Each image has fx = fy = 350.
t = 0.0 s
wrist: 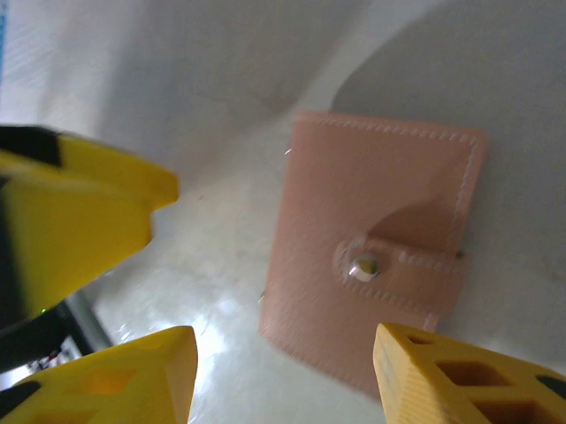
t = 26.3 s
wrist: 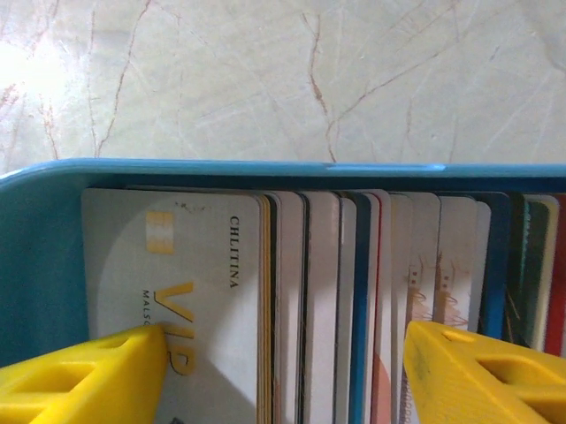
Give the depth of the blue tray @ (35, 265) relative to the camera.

0.089 m.

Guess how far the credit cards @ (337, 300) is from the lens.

0.090 m.

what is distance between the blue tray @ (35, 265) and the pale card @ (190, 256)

0.041 m.

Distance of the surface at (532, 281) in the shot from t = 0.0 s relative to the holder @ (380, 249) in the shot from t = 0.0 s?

0.051 m.

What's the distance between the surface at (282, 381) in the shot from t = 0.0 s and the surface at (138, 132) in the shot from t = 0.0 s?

0.193 m.

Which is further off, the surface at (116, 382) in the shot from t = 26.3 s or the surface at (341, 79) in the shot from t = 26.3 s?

The surface at (341, 79) in the shot from t = 26.3 s.

